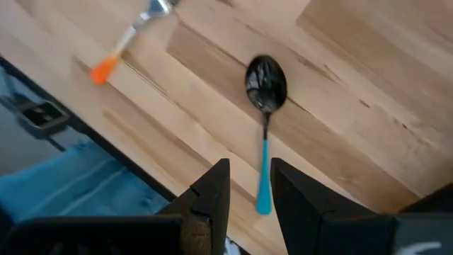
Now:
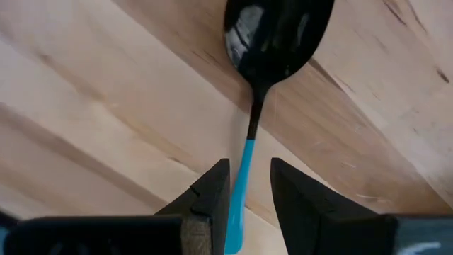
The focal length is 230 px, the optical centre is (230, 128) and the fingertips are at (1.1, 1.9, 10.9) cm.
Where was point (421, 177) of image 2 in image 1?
[378, 166]
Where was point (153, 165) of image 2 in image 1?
[220, 154]
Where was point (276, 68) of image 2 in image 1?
[272, 102]
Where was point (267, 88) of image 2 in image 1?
[270, 114]
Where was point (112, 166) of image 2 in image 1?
[201, 155]
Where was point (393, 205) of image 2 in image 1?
[365, 185]
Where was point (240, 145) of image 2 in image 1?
[261, 143]
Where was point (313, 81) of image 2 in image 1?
[294, 109]
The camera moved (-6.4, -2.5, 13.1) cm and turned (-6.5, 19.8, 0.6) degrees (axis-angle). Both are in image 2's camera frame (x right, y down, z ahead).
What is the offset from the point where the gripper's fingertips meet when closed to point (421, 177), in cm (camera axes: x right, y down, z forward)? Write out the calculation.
In image 1: (378, 166)
Lens distortion: small
Without the rotation = (378, 166) rotated by (6.5, -19.8, -0.6) degrees = (282, 135)
Disparity in x = 282 − 421 = -139 px
Pixels from centre = 282 − 230 = 52 px
Depth = (focal length × move right − pixels from centre × move ahead) ÷ disparity = (230 × (-6.4) − 52 × 13.1) ÷ (-139) = (-1472 − 681.2) ÷ (-139) = -2153.2 ÷ (-139) = 15.5 cm
Right of the camera = (x − centre x) × depth ÷ focal length = (421 − 230) × 15.5 ÷ 230 = 12.9 cm
Down from the camera = (y − centre y) × depth ÷ focal length = (177 − 128) × 15.5 ÷ 230 = 3.3 cm
From the fingertips = (right, down, depth) − fingertips = (12.9, 3.3, 15.5) − (1.1, 1.9, 10.9) = (11.8, 1.4, 4.6) cm
Between the fingers? no
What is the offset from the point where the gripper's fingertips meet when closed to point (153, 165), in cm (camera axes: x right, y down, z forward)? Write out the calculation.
In image 1: (220, 154)
Lens distortion: small
Without the rotation = (220, 154) rotated by (6.5, -19.8, -0.6) degrees = (136, 129)
Disparity in y = 129 − 165 = -36 px
Pixels from centre = 129 − 128 = 1 px
Depth = (focal length × move down − pixels from centre × move ahead) ÷ disparity = (230 × (-2.5) − 1 × 13.1) ÷ (-36) = (-575 − 13.1) ÷ (-36) = -588.1 ÷ (-36) = 16.3 cm
Right of the camera = (x − centre x) × depth ÷ focal length = (153 − 230) × 16.3 ÷ 230 = -5.5 cm
Down from the camera = (y − centre y) × depth ÷ focal length = (165 − 128) × 16.3 ÷ 230 = 2.6 cm
From the fingertips = (right, down, depth) − fingertips = (-5.5, 2.6, 16.3) − (1.1, 1.9, 10.9) = (-6.6, 0.7, 5.4) cm
Between the fingers? no
